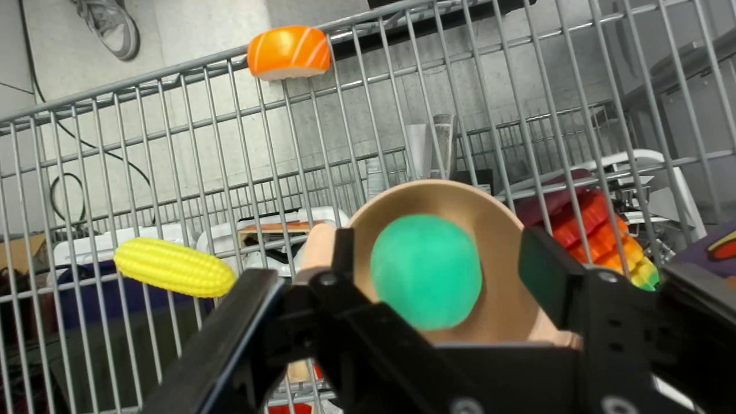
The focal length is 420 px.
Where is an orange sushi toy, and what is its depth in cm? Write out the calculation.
Position in the image: (290, 52)
Opposite edges: (246, 57), (331, 48)
Size in the image = sqrt((331 - 246)^2 + (57 - 48)^2) = 85 px
Physical size ≈ 5.9 cm
Distance from the camera = focal length * physical size / size in the image = 420 * 5.9 / 85 = 29.2 cm
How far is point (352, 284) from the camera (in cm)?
11.8
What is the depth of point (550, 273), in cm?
14.3
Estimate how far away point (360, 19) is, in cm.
30.6
